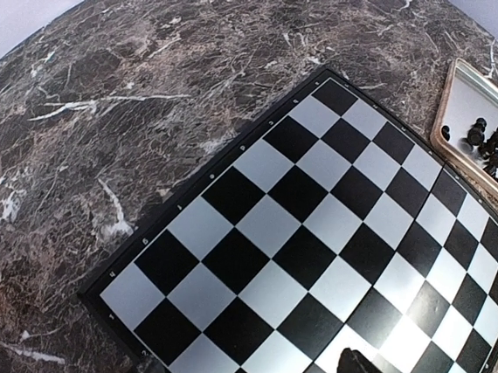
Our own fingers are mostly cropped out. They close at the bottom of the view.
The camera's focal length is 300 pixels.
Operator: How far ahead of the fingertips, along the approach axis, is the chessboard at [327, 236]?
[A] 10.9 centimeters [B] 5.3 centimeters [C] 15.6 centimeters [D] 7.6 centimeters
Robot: [A] 10.9 centimeters
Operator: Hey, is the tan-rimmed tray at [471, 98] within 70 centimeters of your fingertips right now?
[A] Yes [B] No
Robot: [A] Yes
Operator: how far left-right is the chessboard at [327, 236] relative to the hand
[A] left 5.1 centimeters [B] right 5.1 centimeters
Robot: [B] right 5.1 centimeters
